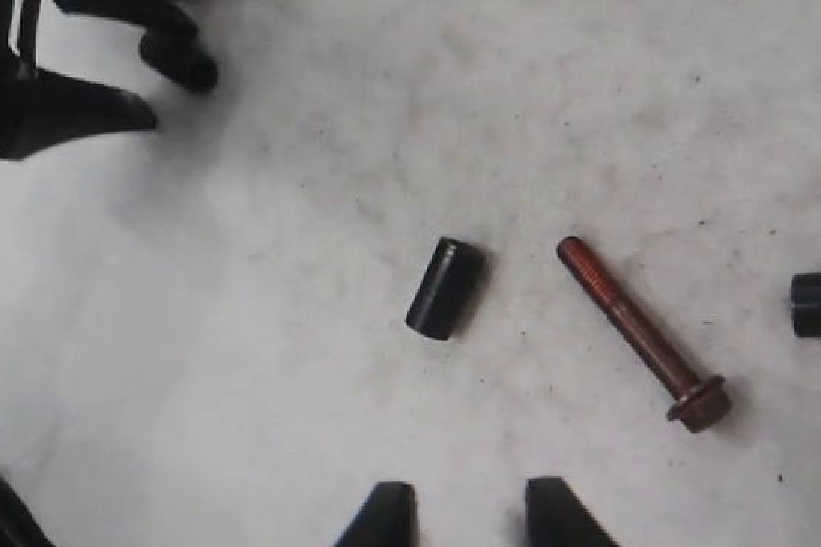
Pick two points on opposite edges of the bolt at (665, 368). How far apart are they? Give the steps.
True span ≈ 6.3 cm
Endpoints: (575, 280), (718, 420)
Span in the image = √((718 − 575)² + (420 − 280)²) = 200 px
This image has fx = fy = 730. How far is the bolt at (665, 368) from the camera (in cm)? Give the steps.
Distance = focal length × true span / span in the image = 730 × 6.3 / 200 = 23.0 cm
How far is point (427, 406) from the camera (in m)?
0.283
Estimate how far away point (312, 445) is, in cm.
31.2
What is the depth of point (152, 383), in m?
0.362
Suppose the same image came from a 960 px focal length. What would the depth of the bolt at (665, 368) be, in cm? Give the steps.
Distance = focal length × true span / span in the image = 960 × 6.3 / 200 = 30.2 cm
